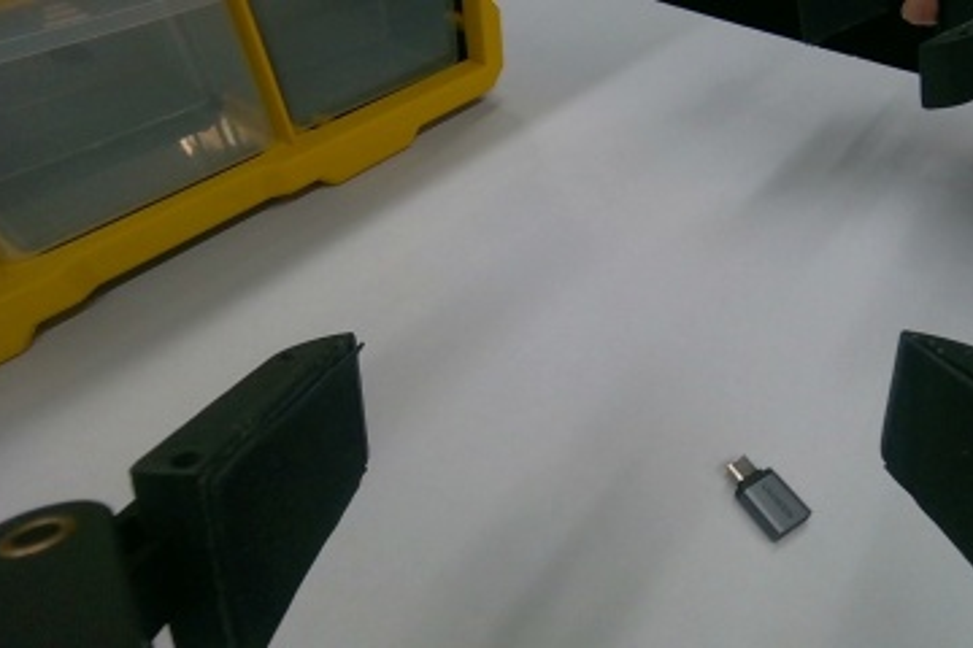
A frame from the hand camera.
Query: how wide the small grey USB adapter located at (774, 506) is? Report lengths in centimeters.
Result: around 1.5 centimeters
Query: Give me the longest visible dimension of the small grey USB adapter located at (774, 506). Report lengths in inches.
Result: around 1.0 inches
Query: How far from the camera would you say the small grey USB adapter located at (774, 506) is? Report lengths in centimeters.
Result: around 17.9 centimeters
